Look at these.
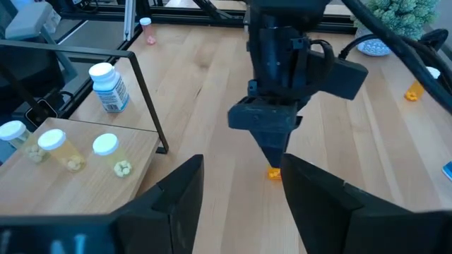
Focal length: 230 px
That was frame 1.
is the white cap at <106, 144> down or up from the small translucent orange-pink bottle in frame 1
down
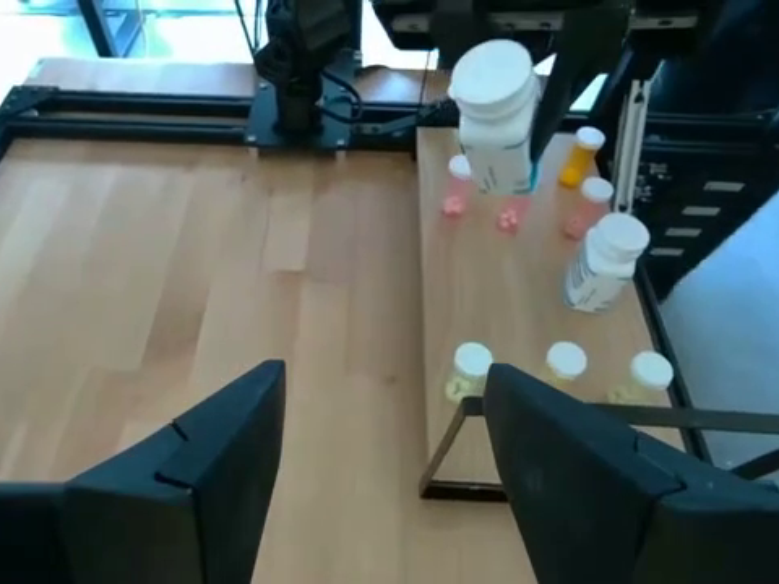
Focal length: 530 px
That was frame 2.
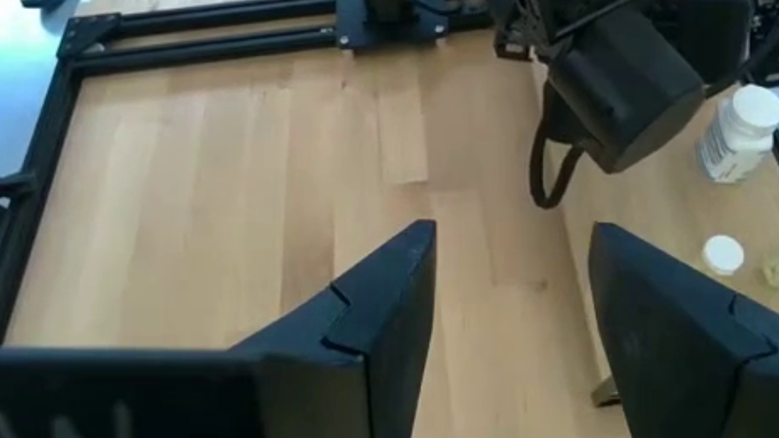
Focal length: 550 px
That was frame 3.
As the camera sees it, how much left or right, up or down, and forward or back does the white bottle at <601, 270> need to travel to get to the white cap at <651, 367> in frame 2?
right: 0.013 m, down: 0.072 m and back: 0.046 m
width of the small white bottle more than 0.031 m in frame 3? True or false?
true
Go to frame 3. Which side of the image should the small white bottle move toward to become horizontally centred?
left
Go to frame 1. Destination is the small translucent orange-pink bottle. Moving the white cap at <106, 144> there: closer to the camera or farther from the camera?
farther
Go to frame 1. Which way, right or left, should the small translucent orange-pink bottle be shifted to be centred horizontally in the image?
right
